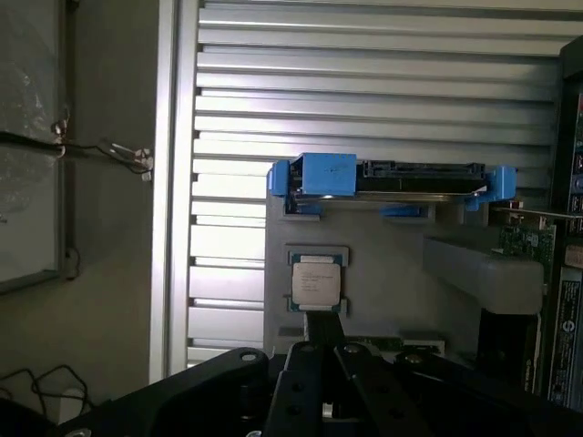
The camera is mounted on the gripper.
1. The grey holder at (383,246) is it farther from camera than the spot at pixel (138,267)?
No.
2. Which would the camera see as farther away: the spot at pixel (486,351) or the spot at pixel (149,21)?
Farther: the spot at pixel (149,21)
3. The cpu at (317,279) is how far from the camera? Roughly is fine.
Close to 31 centimeters.
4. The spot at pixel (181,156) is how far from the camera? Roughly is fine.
About 34 centimeters.
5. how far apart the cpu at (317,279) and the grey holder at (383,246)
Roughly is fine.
Approximately 7 centimeters.
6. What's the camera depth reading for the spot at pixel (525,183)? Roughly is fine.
Roughly 32 centimeters.
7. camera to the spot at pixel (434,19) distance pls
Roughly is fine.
It's roughly 32 centimeters from the lens.
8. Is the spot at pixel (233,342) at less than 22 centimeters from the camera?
No.
